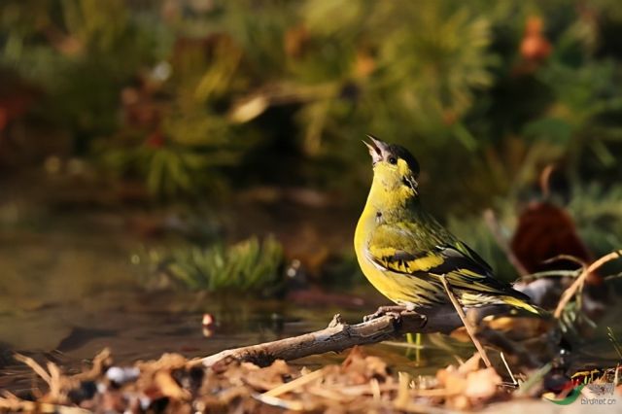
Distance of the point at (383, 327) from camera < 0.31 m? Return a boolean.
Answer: False
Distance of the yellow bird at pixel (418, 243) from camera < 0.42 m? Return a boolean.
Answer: False
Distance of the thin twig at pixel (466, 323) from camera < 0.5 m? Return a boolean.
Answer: False
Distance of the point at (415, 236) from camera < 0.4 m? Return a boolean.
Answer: False
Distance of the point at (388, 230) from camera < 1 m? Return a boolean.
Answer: True
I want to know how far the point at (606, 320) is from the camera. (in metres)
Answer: The depth is 0.870 m.
